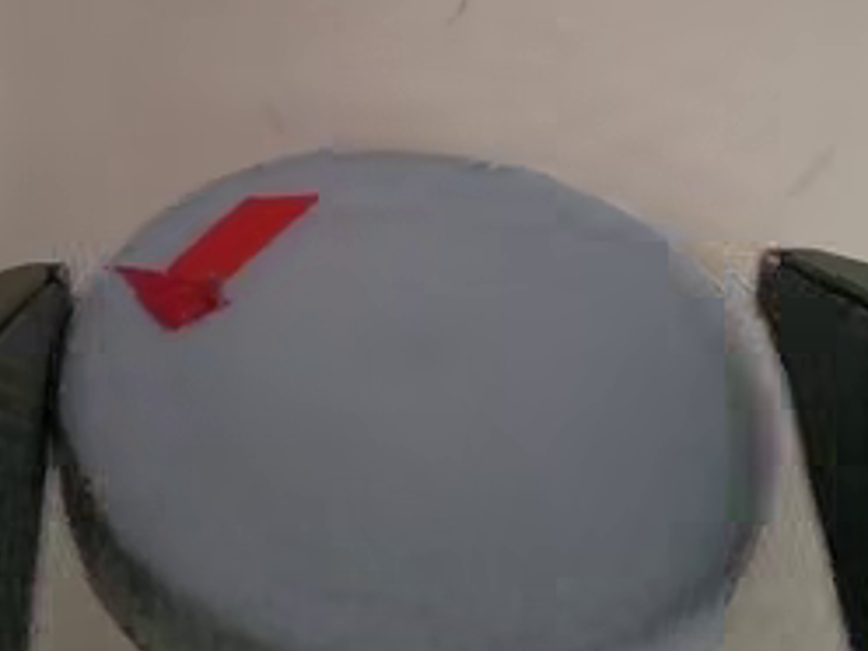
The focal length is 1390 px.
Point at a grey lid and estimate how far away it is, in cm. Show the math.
Pixel: (421, 502)
Edge pixels: (66, 404), (761, 514)
Size in the image = √((761 - 66)² + (514 - 404)²) = 704 px
True size ≈ 4.5 cm
Distance = focal length · true size / size in the image = 1390 · 4.5 / 704 = 8.9 cm
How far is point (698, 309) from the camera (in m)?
0.097
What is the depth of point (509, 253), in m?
0.101
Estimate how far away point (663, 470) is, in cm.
8.7
